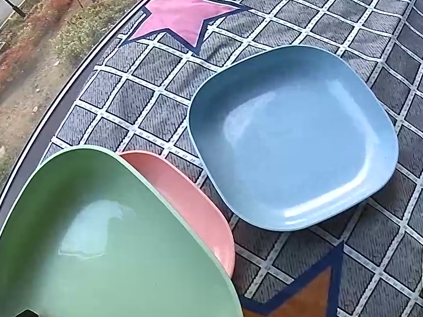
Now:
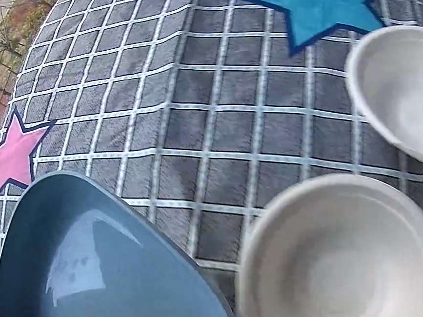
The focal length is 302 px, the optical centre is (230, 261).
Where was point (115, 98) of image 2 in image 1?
[325, 26]
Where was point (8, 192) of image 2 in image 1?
[159, 40]
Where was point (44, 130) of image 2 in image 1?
[231, 8]
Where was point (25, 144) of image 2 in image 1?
[203, 9]
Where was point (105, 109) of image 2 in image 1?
[312, 29]
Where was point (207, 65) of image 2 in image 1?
[415, 55]
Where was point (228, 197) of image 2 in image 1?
[408, 162]
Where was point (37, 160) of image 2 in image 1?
[213, 28]
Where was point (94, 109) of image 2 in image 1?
[299, 23]
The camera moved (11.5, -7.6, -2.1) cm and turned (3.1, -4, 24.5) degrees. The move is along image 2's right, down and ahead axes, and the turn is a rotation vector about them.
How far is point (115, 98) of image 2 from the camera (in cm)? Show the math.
In image 1: (325, 26)
Lens distortion: too large to triangulate
Depth by eye ~ 23.8 cm
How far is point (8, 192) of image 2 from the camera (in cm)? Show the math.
In image 1: (159, 40)
Lens distortion: too large to triangulate
Depth by eye ~ 25.7 cm
